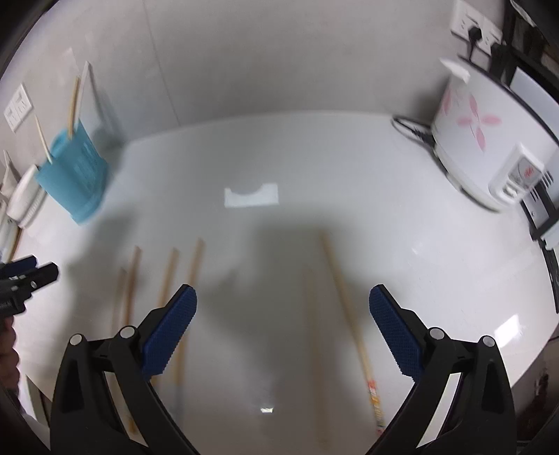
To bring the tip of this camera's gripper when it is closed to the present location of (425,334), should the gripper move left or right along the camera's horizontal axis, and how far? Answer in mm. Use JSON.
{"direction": "right", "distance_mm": 54}

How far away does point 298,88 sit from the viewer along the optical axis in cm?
31.7

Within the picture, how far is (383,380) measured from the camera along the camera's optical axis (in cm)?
15.7

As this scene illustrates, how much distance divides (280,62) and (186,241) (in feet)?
1.00

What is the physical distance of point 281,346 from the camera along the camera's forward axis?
18.1cm

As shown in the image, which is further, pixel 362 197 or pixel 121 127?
pixel 121 127

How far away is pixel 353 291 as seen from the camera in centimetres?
20.4

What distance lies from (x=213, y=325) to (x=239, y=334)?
28 millimetres

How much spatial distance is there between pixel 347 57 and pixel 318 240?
30.8 centimetres

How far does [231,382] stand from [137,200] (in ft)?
0.92

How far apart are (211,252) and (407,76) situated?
448 millimetres

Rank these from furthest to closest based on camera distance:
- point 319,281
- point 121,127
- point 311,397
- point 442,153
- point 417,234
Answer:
point 121,127, point 442,153, point 417,234, point 319,281, point 311,397

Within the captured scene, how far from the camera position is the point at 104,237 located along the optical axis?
0.792ft

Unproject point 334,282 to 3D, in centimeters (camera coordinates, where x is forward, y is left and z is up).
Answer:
(21.0, -5.1, -5.2)

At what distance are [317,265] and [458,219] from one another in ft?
0.76

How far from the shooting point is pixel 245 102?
1.089 ft

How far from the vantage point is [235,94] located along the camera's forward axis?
1.032 feet

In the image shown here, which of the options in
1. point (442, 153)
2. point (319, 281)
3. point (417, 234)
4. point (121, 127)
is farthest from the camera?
point (121, 127)

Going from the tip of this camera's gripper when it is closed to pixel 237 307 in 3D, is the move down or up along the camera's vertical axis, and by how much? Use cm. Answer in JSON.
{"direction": "down", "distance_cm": 3.9}

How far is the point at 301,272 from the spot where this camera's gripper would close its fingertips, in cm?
8.8

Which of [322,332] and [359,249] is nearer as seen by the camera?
[322,332]

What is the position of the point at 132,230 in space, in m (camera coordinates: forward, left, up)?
(0.245, 0.212, 0.000)

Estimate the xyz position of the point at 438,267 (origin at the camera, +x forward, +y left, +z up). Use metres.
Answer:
(0.211, -0.188, -0.045)

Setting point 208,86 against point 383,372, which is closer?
point 383,372

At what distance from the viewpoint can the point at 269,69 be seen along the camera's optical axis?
281 mm

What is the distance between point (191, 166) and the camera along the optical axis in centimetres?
29.9

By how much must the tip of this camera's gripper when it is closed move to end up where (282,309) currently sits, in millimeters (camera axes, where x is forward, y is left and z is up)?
(69, 3, -39)
